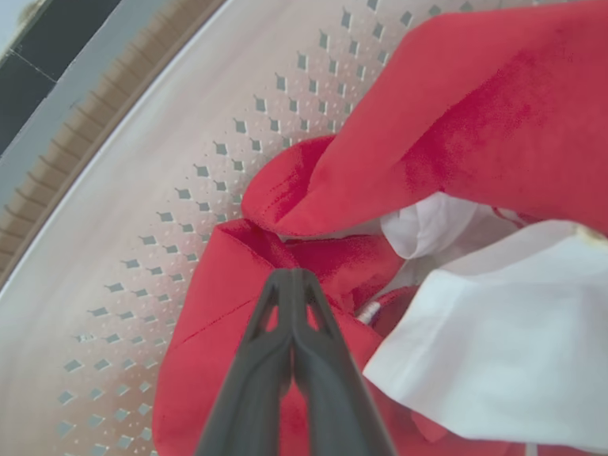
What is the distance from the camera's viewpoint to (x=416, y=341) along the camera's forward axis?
0.144 meters

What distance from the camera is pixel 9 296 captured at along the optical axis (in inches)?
5.05

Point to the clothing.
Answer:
(571, 110)

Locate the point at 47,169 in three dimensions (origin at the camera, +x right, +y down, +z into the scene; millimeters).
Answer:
(-82, -19, 121)

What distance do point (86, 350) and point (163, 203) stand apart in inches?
2.86

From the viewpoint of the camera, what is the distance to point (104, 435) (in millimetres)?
169

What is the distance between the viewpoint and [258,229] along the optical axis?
159 millimetres

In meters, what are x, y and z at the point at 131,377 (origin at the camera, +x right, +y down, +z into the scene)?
(-0.081, 0.071, 0.181)

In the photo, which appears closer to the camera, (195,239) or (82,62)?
(195,239)

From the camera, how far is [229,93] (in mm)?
149

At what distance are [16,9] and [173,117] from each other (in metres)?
0.273

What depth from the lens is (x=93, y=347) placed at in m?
0.166

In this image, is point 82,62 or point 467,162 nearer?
point 467,162

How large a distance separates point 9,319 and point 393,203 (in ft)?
0.468

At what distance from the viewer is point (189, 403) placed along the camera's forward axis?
149 mm

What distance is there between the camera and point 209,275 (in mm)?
152

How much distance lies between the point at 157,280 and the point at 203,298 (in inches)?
1.50

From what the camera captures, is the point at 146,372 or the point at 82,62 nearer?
the point at 146,372
